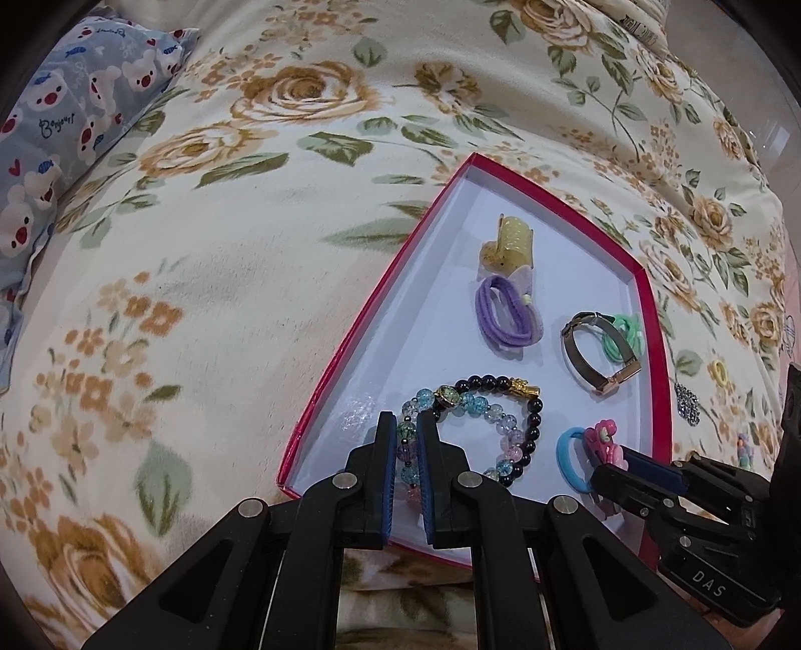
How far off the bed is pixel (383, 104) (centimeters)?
0.0
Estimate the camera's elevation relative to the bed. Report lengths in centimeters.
14.7
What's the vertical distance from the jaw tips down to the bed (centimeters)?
1.6
